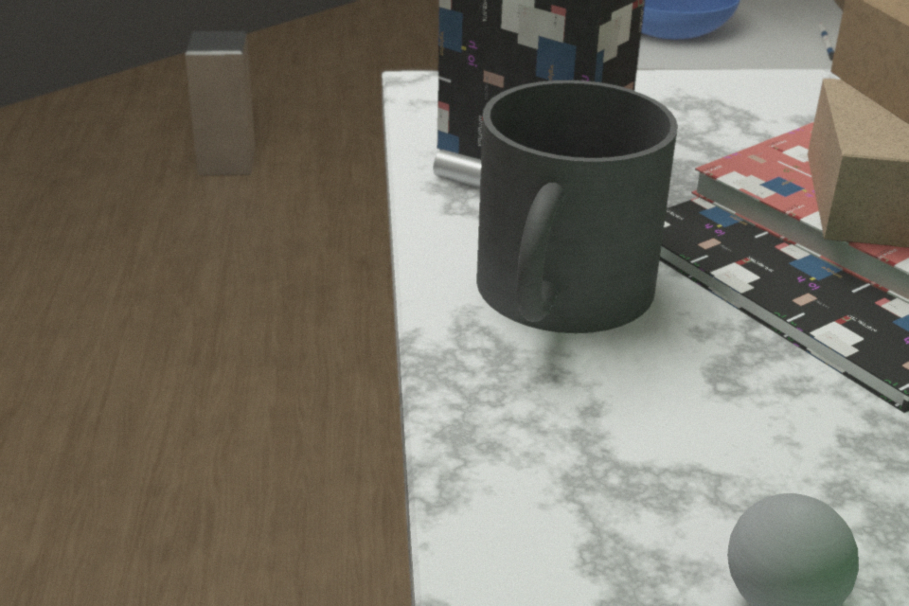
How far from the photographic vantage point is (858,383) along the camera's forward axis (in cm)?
48.6

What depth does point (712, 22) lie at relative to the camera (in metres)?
1.386

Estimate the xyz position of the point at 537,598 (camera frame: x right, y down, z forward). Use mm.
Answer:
(27, 95, 385)

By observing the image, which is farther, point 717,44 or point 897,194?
point 717,44

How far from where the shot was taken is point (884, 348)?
492 millimetres

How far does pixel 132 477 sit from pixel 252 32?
165.7cm

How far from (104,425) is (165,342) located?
21.0cm

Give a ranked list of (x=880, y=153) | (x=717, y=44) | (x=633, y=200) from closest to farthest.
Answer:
(x=633, y=200) < (x=880, y=153) < (x=717, y=44)

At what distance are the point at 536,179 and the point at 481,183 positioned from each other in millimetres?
41

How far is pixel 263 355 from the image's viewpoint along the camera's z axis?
5.971ft

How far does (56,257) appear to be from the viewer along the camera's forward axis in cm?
204.7

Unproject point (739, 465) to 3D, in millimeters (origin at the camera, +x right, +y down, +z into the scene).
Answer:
(106, 60, 442)

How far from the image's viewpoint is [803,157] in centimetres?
60.9

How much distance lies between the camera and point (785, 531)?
360 mm

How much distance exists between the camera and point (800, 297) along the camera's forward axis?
20.62 inches

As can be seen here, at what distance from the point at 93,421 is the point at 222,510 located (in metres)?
0.274

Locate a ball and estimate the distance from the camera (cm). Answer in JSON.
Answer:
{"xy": [793, 553], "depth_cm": 35.6}

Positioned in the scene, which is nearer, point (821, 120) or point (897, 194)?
point (897, 194)
